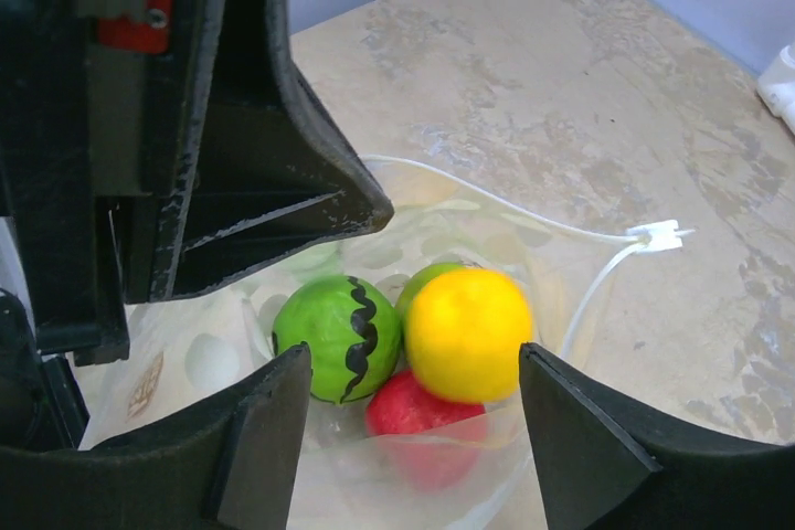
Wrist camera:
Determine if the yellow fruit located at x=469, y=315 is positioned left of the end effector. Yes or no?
No.
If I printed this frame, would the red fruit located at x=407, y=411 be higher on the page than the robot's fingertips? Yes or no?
No.
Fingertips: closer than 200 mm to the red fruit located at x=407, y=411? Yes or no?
Yes.
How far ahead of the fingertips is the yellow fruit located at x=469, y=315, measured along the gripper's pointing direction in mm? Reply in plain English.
Approximately 72 mm.
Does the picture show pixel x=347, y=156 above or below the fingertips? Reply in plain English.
Pixel x=347, y=156 appears above the fingertips in the picture.
